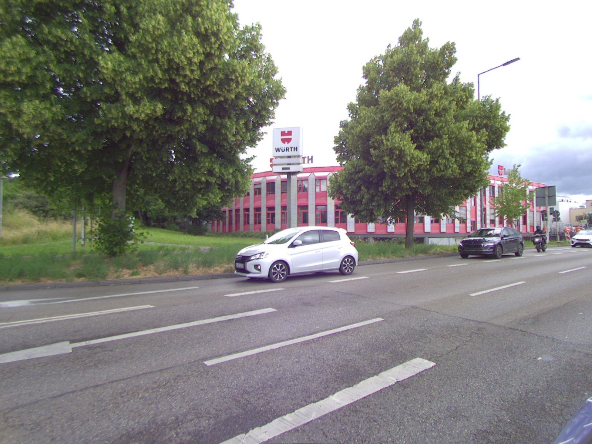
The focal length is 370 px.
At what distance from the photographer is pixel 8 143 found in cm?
1074

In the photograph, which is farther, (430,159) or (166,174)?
(430,159)

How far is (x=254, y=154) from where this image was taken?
13.0 meters

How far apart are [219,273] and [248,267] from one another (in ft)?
5.69

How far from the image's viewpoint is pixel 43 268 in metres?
10.2

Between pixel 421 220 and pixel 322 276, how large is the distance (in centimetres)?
3316

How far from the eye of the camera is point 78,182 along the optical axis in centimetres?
1198

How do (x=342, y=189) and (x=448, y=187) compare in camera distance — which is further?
(x=342, y=189)

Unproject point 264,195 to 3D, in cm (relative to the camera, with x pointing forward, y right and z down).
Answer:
(4339, -368, -296)

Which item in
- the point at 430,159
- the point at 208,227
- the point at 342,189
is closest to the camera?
the point at 430,159

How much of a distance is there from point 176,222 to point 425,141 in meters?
49.7

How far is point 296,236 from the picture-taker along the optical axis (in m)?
10.3

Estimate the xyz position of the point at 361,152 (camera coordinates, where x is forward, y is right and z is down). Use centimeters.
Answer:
(1980, 358, -364)

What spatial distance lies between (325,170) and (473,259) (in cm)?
2566

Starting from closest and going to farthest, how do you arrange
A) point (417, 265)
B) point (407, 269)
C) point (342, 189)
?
point (407, 269)
point (417, 265)
point (342, 189)

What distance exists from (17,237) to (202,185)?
1753 centimetres

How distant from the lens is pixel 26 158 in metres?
11.0

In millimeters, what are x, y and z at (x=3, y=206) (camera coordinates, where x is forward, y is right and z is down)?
(27276, -21298, -1076)

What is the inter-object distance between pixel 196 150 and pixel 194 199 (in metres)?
3.75

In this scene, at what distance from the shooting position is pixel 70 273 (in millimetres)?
10368

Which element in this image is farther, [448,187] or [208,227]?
[208,227]

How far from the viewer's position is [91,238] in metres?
11.8

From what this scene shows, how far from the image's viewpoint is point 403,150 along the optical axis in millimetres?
15945
